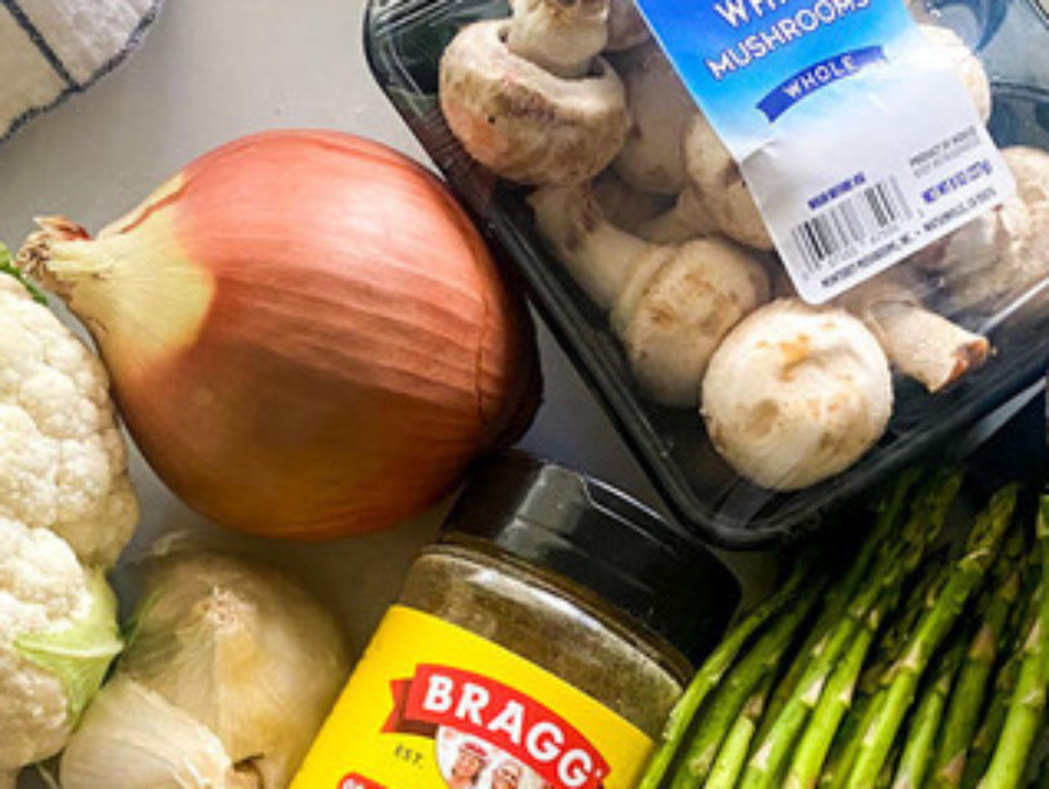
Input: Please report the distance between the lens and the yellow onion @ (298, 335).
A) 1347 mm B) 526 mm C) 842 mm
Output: B
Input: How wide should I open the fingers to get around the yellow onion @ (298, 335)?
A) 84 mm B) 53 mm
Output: A
